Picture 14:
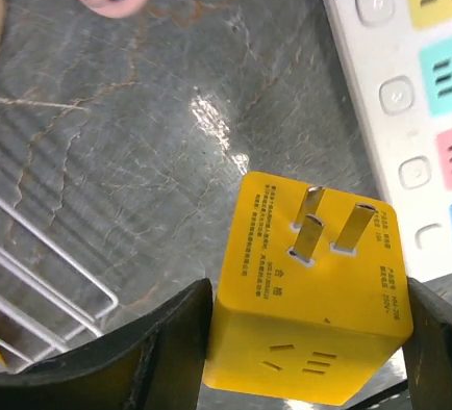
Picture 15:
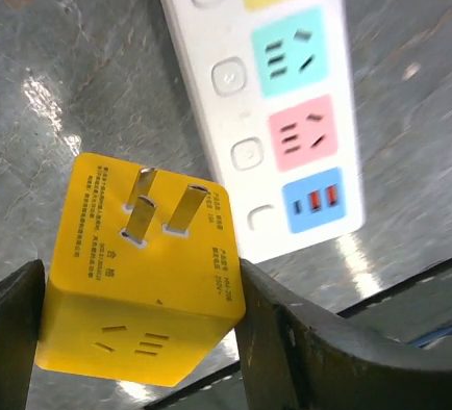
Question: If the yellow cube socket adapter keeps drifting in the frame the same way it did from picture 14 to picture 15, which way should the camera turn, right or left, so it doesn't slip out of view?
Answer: left

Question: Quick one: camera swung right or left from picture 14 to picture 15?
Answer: right

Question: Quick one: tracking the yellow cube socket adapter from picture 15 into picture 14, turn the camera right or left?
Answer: right

